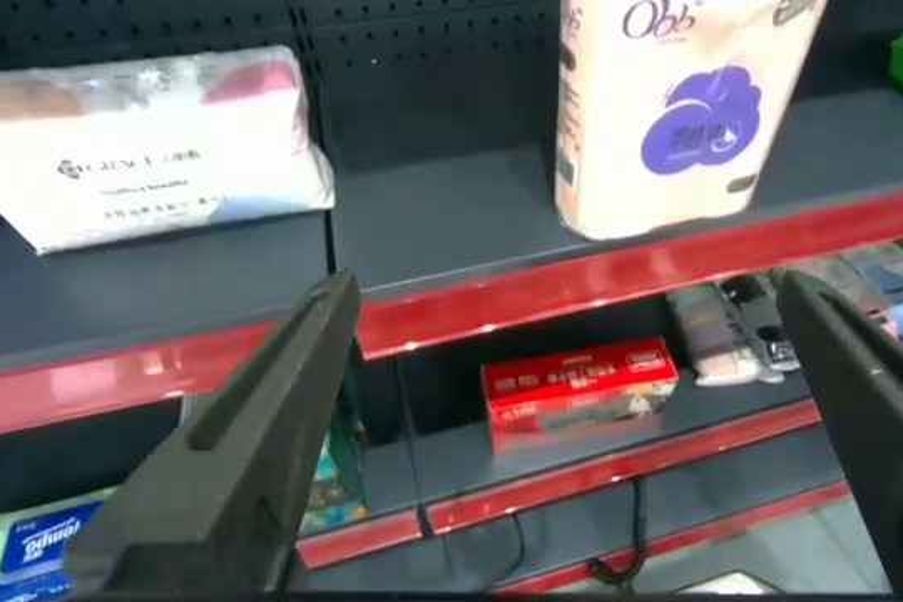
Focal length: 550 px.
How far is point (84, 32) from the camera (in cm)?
45.9
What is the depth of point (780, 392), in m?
0.807
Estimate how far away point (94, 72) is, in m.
0.347
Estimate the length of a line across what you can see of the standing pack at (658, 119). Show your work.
Actual size ≈ 15.1 cm
Endpoints: (559, 119), (780, 119)
Apparent size = 780 − 559 = 221 px
